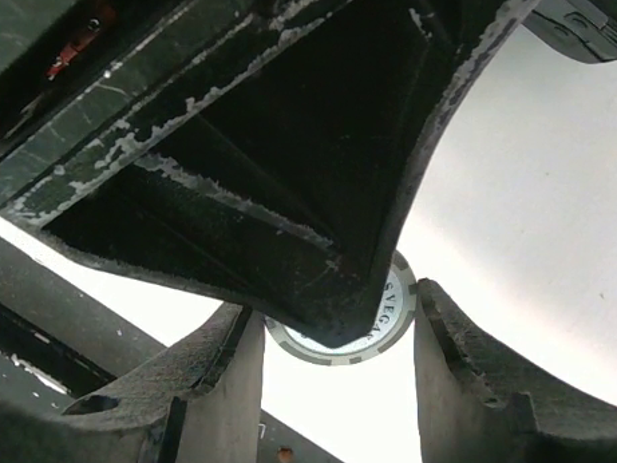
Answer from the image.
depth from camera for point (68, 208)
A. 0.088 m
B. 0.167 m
A
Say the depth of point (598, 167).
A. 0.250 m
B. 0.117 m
A
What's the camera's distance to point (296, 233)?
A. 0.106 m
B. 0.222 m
A
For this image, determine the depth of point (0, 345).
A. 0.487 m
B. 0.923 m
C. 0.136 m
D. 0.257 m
D
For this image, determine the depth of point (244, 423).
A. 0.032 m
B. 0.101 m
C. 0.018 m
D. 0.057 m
B
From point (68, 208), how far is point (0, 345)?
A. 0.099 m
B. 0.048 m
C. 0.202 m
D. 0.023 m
C
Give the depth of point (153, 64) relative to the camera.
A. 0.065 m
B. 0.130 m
A
